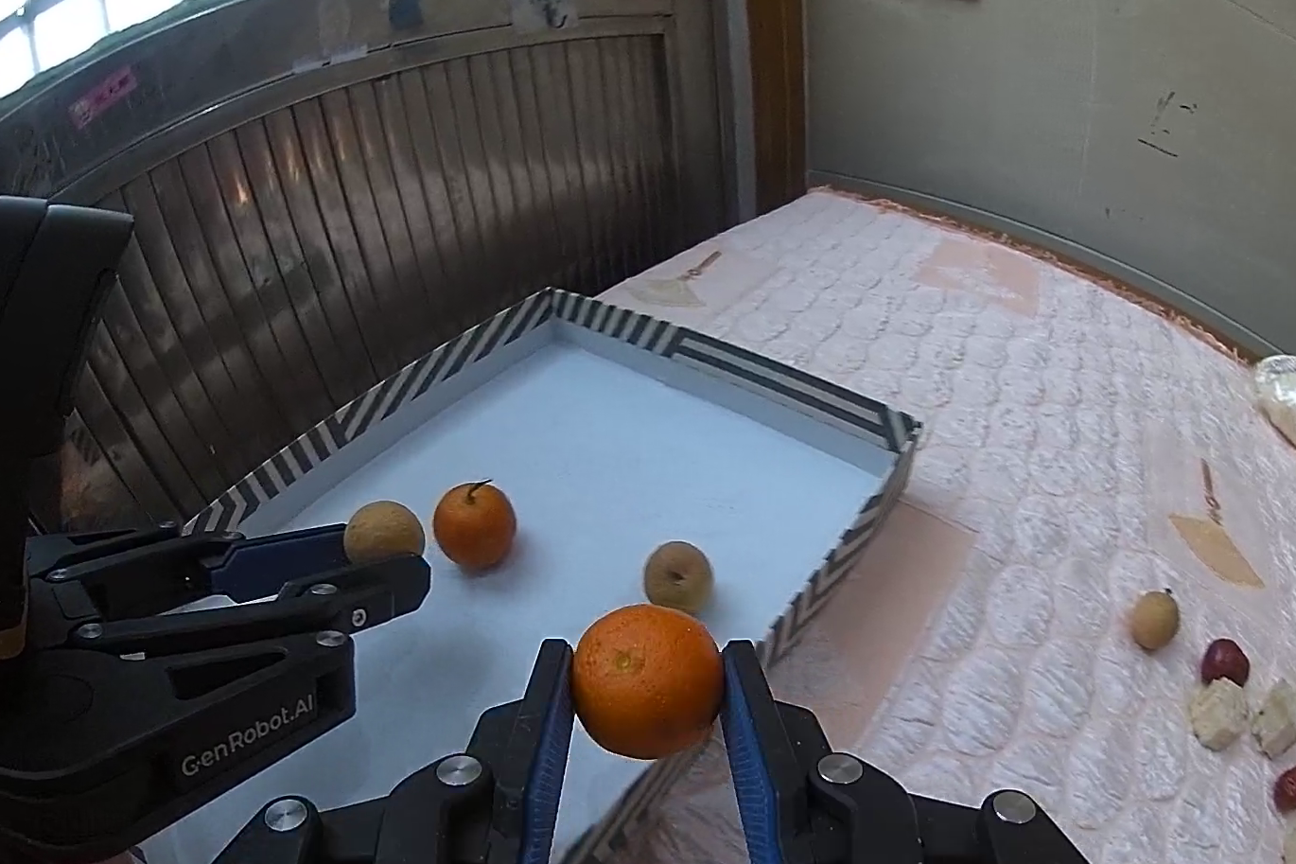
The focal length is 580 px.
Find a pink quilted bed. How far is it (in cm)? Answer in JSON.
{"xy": [1058, 446], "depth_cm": 24.9}
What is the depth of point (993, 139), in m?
0.488
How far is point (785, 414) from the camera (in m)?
0.256
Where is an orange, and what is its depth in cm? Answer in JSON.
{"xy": [648, 679], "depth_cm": 10.6}
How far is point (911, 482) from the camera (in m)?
0.240
